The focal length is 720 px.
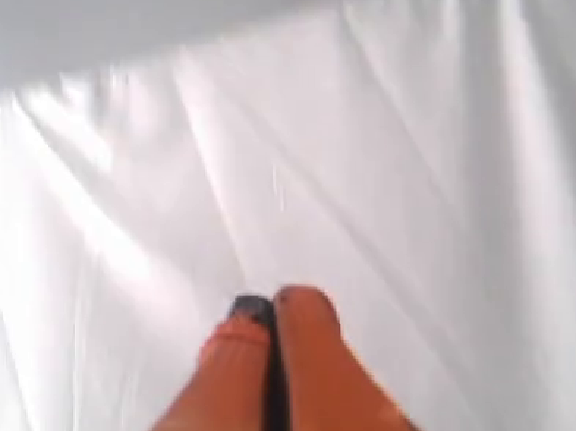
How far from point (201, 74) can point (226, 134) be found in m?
0.041

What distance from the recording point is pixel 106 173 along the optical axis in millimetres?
419

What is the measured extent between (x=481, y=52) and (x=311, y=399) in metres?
0.341

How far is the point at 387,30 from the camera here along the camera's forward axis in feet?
1.324

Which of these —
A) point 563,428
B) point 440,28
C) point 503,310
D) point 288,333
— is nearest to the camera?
point 288,333

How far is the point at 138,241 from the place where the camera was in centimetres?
40.5

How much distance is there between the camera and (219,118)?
1.354 ft

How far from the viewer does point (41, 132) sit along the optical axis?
1.422 feet

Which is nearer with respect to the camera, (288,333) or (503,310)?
(288,333)

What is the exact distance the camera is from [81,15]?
436 millimetres

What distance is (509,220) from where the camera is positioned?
1.197 ft

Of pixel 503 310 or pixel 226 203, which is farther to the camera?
pixel 226 203

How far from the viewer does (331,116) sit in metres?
0.401

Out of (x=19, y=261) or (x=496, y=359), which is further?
(x=19, y=261)

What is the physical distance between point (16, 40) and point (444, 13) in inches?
10.26

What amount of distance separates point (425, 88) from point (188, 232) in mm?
152

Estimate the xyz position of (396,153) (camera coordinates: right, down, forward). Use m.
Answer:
(0.058, -0.034, 0.388)

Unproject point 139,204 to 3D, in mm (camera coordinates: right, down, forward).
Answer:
(-84, -6, 411)

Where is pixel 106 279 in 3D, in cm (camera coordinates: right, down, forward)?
(-10.1, 3.5, 40.5)

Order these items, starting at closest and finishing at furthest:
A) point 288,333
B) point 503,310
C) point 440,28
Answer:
point 288,333
point 503,310
point 440,28

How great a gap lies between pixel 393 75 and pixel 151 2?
0.508 feet

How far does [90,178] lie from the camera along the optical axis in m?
0.421
